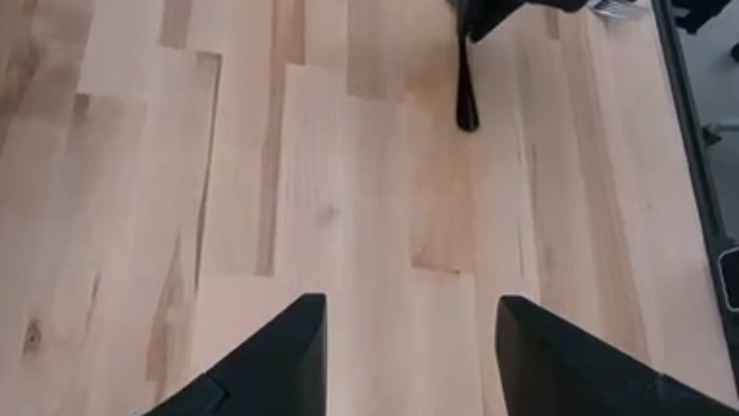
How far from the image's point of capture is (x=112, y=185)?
14.73 inches

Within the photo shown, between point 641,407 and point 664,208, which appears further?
point 664,208

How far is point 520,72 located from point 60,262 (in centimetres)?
35.1

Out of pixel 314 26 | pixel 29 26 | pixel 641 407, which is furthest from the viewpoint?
pixel 314 26

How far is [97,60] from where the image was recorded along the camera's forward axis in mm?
402

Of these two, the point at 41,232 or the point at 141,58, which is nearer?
the point at 41,232

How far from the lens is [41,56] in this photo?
0.39 m

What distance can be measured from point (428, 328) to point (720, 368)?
0.21 metres

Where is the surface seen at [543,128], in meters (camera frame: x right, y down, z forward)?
(0.131, -0.060, 0.472)

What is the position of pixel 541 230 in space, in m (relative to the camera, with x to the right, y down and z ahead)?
(0.120, 0.015, 0.437)

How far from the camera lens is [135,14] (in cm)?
42.2

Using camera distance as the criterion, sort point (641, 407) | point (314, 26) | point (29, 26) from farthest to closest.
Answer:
point (314, 26)
point (29, 26)
point (641, 407)

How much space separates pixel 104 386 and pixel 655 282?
366mm

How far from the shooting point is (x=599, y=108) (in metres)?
0.49

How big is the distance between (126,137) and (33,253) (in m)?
0.09

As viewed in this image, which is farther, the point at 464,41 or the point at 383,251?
the point at 464,41

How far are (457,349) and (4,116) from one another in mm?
312

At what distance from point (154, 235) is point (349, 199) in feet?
0.41

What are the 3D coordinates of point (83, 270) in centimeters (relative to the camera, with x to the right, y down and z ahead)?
(-16.4, 3.6, 35.2)

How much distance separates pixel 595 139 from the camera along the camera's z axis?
0.48 m

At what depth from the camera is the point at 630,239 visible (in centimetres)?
45.3

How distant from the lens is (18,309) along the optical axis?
33.6 cm

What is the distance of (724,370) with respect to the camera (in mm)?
432
